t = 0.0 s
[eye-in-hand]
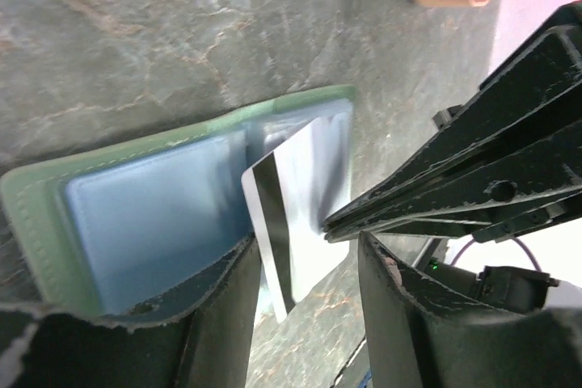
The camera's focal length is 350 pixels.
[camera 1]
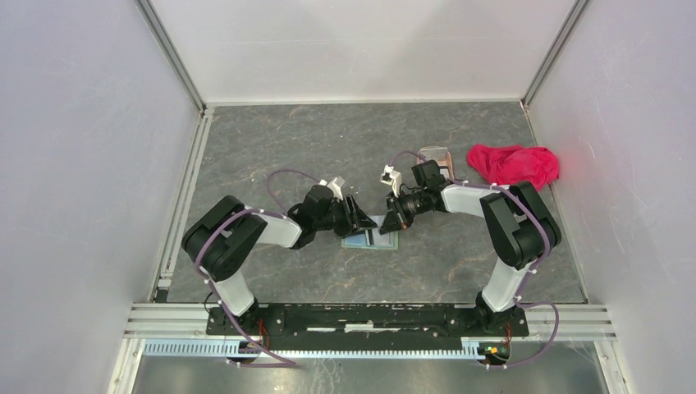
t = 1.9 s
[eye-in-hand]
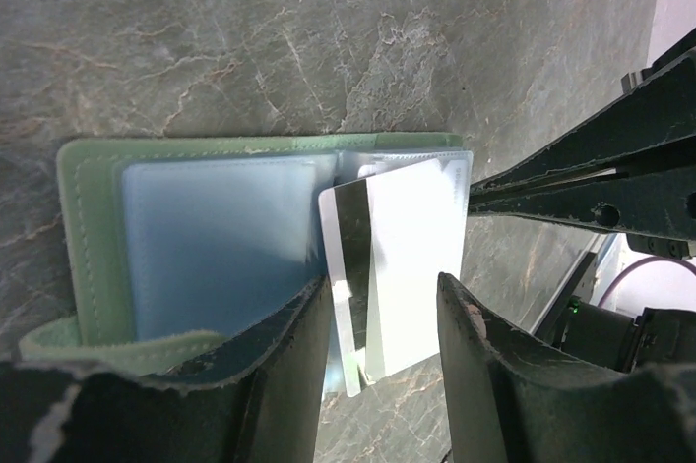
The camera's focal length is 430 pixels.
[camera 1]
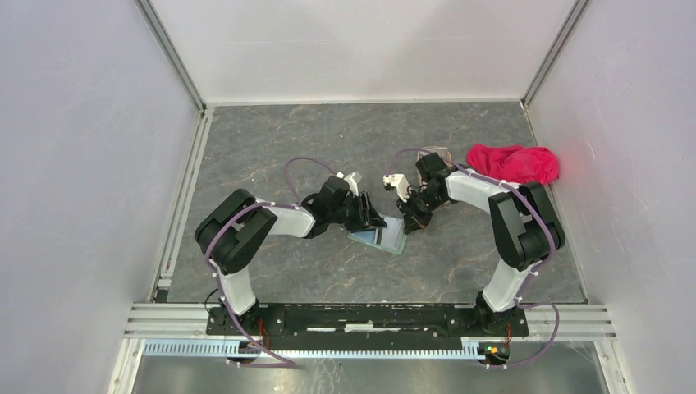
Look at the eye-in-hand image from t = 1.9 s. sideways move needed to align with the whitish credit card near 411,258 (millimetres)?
12 mm right

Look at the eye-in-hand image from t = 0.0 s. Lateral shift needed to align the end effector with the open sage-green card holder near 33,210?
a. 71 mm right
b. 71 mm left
b

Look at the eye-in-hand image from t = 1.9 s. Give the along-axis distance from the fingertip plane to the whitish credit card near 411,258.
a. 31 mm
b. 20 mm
b

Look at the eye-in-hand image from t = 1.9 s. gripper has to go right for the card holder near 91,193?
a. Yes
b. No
b

